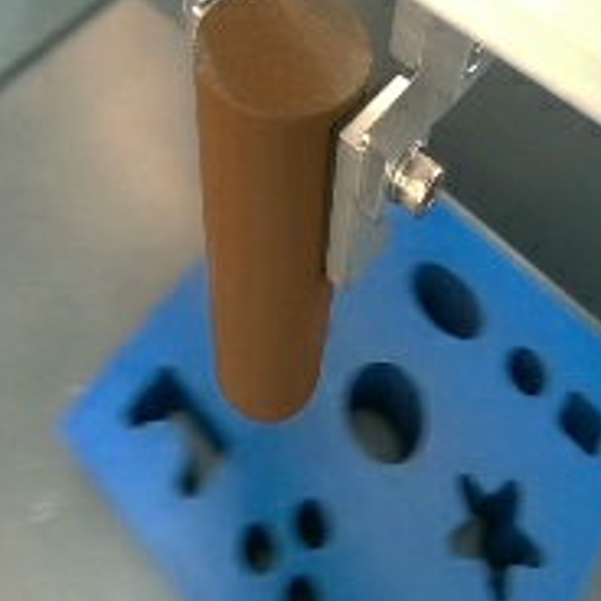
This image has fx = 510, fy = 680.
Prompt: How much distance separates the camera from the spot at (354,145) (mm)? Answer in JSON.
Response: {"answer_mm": 104}

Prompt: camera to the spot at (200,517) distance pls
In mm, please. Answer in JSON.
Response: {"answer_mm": 241}

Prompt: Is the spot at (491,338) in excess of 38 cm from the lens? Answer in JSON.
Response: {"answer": false}

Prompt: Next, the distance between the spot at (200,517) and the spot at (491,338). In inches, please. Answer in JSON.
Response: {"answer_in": 6.9}

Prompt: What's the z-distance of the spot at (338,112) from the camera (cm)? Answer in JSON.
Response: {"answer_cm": 10.6}

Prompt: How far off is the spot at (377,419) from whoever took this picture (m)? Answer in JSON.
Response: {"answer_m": 0.312}

